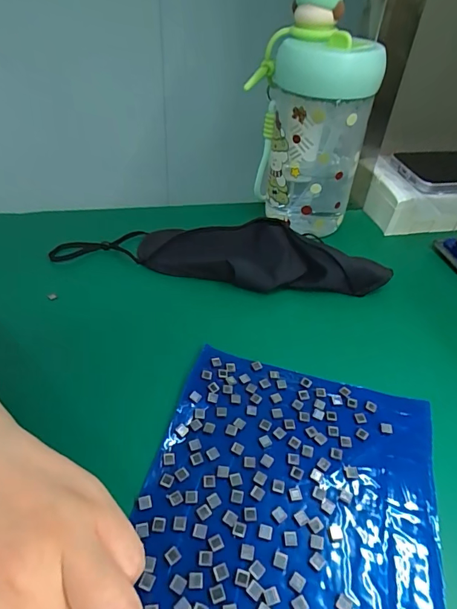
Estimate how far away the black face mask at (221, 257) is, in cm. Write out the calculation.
Endpoints: (48, 255), (392, 270)
Physical size: about 30.2 cm
Size in the image = sqrt((392 - 48)^2 + (270 - 255)^2) = 344 px
Focal length: about 400 px
Distance = focal length * physical size / size in the image = 400 * 30.2 / 344 = 35.1 cm
